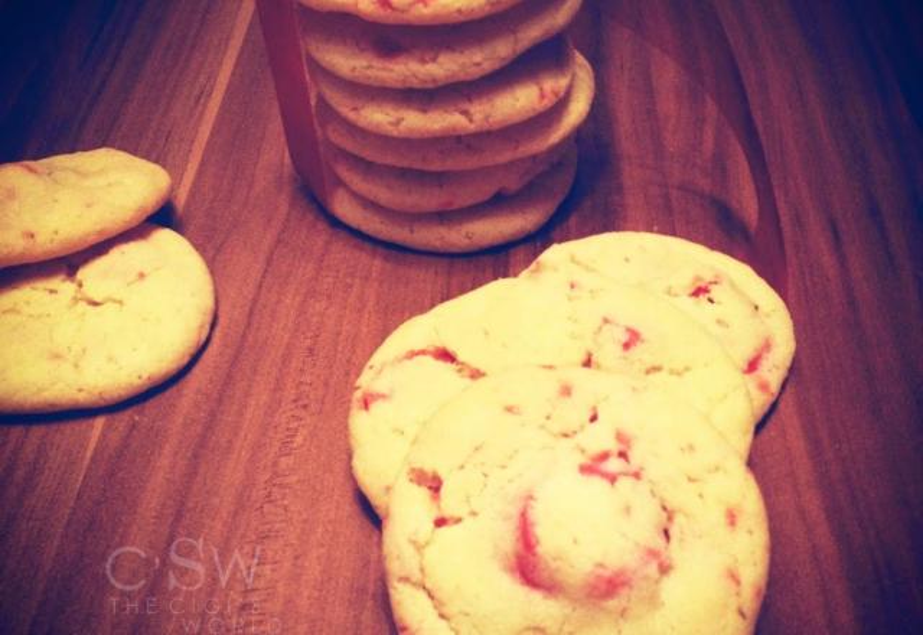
[request] Guess the length of the cookie at pixel (x=534, y=342).
A) 34.4 cm
B) 3.8 cm
C) 7.9 cm
D) 16.4 cm
[reply] C) 7.9 cm
[request] Can you estimate how long the golden brown cookie at pixel (x=467, y=143) is?
A) 6.2 cm
B) 3.6 cm
C) 2.0 cm
[reply] A) 6.2 cm
